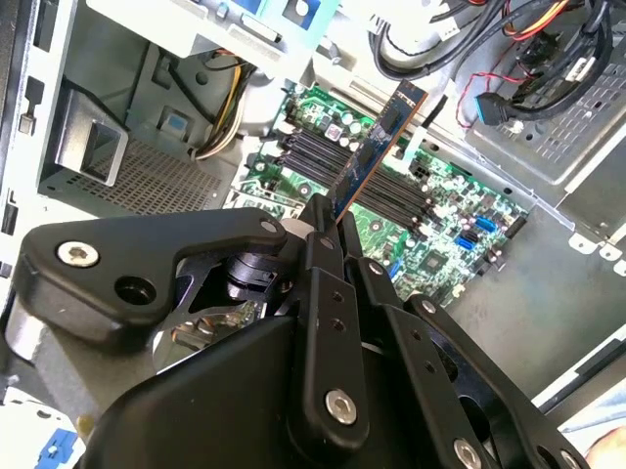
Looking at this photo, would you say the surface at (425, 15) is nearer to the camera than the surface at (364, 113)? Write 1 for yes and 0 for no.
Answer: 1
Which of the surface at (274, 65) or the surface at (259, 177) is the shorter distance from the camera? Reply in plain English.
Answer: The surface at (274, 65) is in front.
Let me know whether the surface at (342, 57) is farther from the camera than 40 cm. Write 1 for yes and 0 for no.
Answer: 0
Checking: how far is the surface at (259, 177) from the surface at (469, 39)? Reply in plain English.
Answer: I'd say 19.1 cm.
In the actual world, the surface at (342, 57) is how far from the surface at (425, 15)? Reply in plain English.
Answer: Around 16.2 cm, point to point.
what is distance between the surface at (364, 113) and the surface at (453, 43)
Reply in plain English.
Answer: ~8.3 cm
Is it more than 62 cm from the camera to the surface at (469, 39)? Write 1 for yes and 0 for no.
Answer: 0
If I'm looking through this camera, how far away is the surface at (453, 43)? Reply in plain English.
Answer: The surface at (453, 43) sits about 29.0 cm away.
